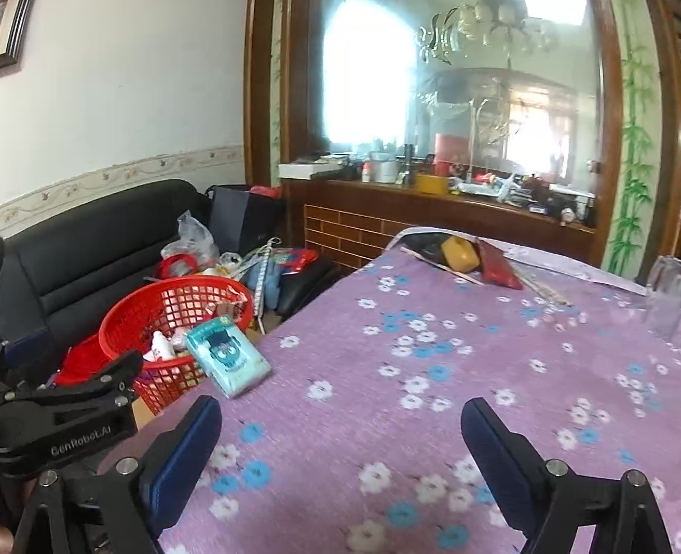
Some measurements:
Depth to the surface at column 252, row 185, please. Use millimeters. 1453 millimeters.
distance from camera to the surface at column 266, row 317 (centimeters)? 94.4 centimeters.
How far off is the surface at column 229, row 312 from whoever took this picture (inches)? 14.2 inches.
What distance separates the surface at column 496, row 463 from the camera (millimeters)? 75 millimeters.
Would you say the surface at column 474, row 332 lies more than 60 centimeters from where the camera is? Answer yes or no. No.
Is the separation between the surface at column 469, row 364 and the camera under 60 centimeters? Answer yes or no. Yes.
